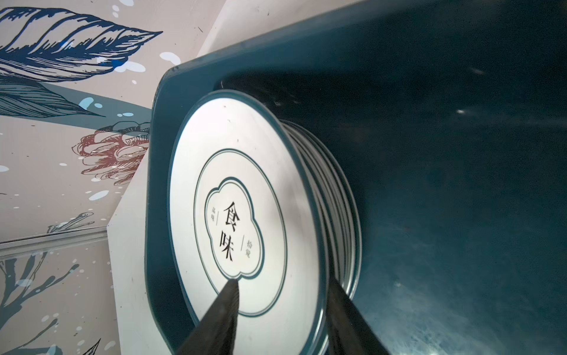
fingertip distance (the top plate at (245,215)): 5.6 centimeters.
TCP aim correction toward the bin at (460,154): Right 9.8 centimeters, up 4.8 centimeters.
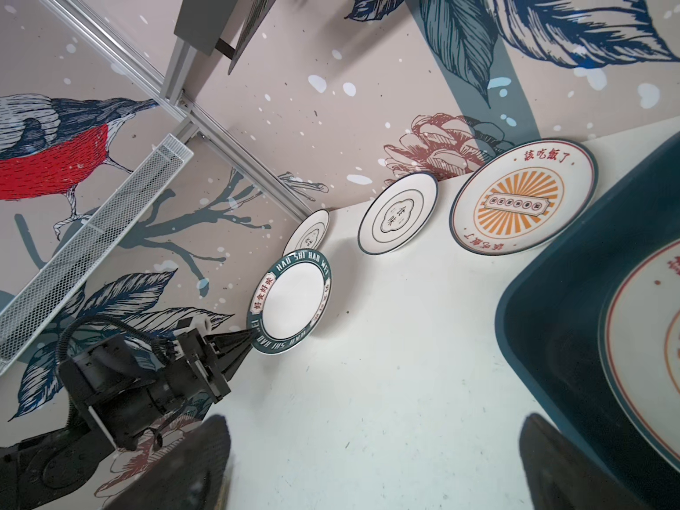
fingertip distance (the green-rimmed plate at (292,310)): 44.6 centimeters.
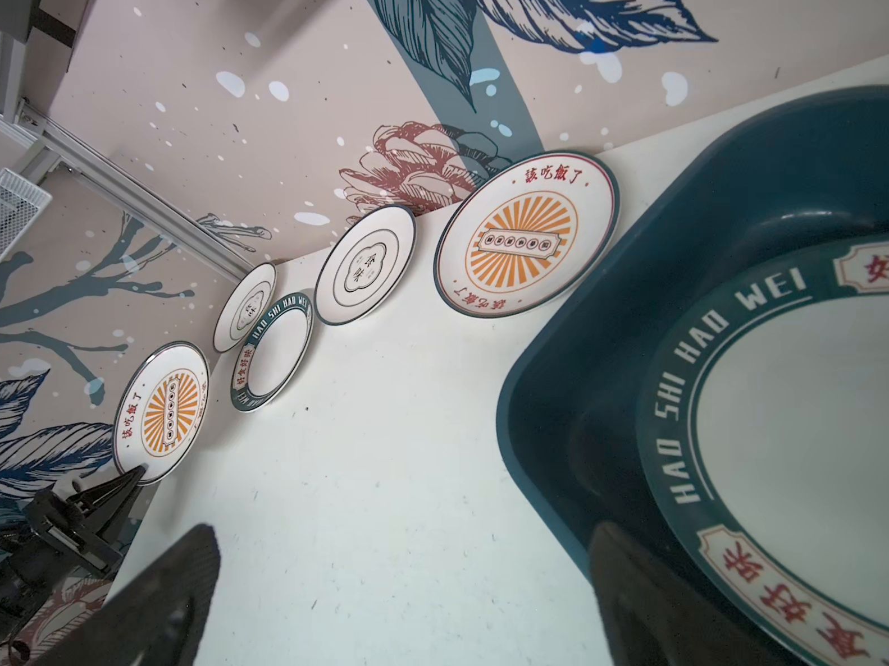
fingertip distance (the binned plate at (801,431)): 20.0 centimeters.
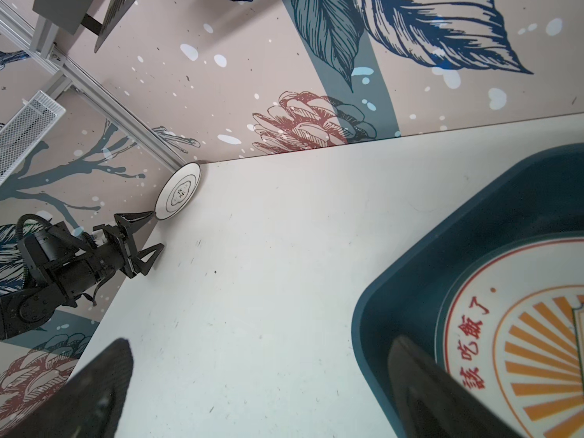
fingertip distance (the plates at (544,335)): 21.5 centimeters.
